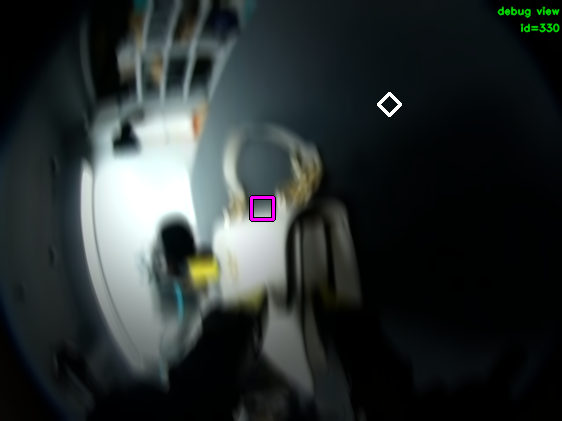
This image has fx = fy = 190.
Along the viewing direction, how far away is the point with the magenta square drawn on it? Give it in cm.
21.1 centimetres

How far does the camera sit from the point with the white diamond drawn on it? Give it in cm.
7.4 centimetres

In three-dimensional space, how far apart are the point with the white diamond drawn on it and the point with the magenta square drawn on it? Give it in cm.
16.7 centimetres

